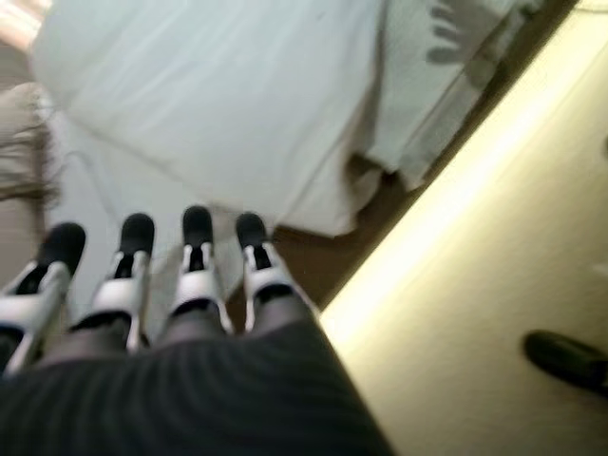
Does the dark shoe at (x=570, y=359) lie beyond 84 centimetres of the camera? No.
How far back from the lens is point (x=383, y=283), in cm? Around 50.9 centimetres.
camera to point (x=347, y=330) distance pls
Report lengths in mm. Around 556 millimetres.
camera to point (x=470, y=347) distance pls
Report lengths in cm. Around 53.5 centimetres.
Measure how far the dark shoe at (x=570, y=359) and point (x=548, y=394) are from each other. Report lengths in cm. Around 7.7 centimetres.
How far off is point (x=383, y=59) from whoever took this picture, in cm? Around 42.4 centimetres.
